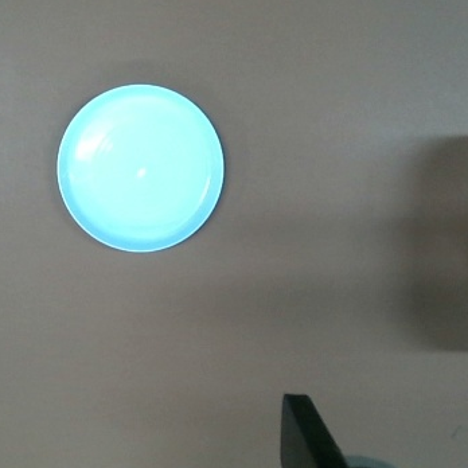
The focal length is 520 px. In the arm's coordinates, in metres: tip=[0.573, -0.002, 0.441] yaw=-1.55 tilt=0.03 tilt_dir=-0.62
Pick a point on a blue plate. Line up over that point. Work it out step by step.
Blue plate: pixel (139, 159)
Going straight down, the gripper lands at: (146, 254)
Gap right in the image ≈ -0.005 m
Gap up in the image ≈ 0.110 m
Image right, in the arm's axes = (cos(yaw), sin(yaw)) = (cos(-1.55), sin(-1.55)) = (0.021, -1.000)
Image up, in the arm's axes = (-sin(yaw), cos(yaw)) = (1.000, 0.021)
Move = gap right × image right + gap up × image up = -0.005 × (0.021, -1.000) + 0.110 × (1.000, 0.021) = (0.110, 0.007) m
Goal = tip + move = (0.573, -0.002) + (0.110, 0.007) = (0.683, 0.005) m
Length of the move = √(0.110² + 0.007²) = 0.110 m
Lined up before the move (within 0.02 m)? 0.110 ≥ 0.02, so no
